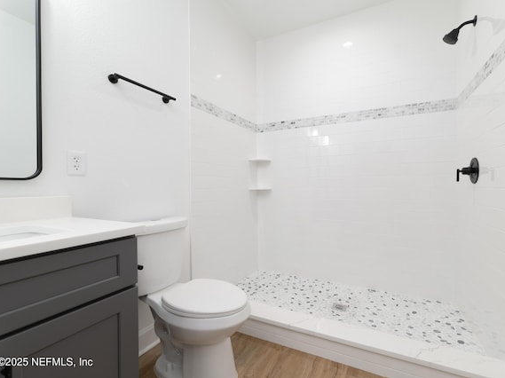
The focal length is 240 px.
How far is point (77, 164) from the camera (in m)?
1.116
